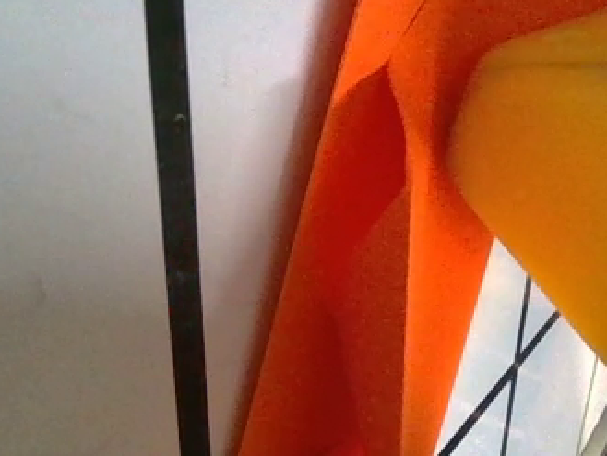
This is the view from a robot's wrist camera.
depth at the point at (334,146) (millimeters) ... 75
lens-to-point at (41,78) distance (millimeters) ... 48
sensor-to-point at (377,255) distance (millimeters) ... 77
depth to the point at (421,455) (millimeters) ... 86
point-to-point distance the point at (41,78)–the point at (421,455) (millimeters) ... 61
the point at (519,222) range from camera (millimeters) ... 84
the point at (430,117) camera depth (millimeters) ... 87
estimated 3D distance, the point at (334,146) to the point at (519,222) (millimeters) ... 25
